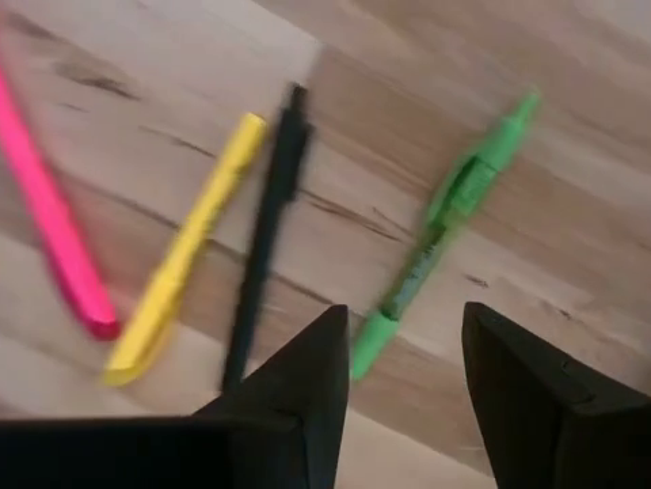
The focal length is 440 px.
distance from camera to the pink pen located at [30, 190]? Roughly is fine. 7 inches.
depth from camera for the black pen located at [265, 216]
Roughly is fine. 7 inches.
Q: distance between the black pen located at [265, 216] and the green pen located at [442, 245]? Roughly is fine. 3 inches.
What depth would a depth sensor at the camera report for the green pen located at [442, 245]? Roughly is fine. 7 inches.
